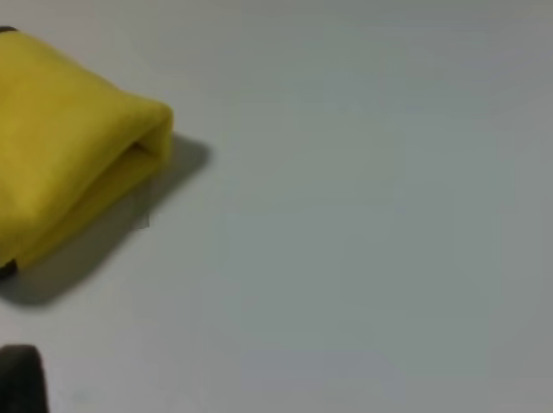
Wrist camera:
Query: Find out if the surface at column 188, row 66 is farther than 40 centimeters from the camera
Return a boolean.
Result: True
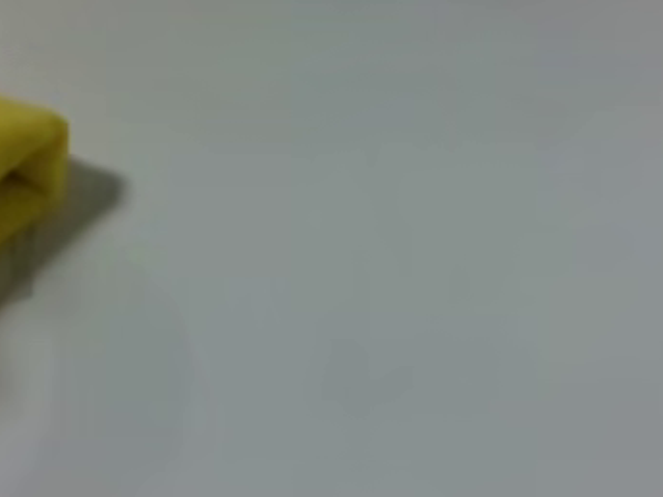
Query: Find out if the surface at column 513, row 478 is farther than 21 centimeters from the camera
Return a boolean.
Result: True
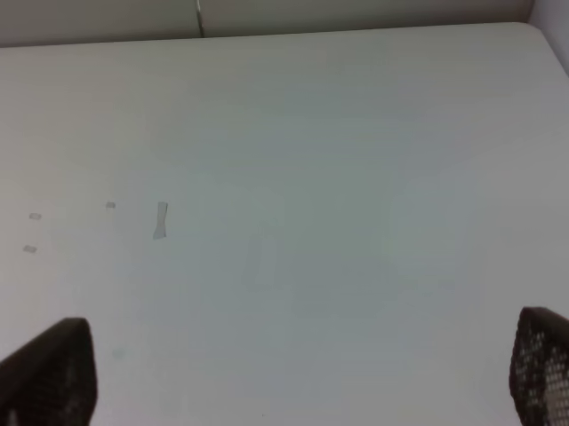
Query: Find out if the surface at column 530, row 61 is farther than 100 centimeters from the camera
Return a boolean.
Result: False
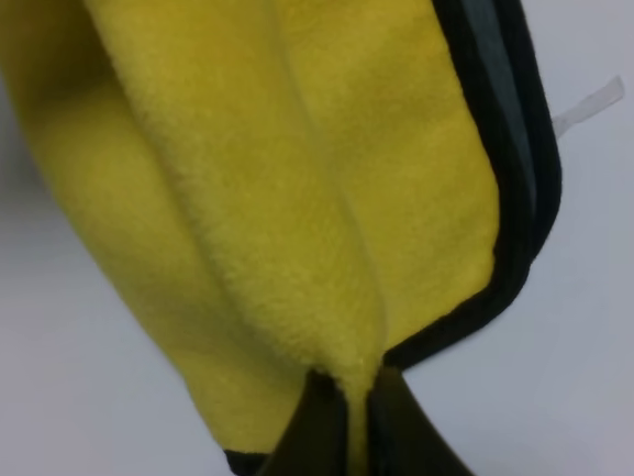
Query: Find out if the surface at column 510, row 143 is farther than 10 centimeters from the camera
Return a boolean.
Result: True
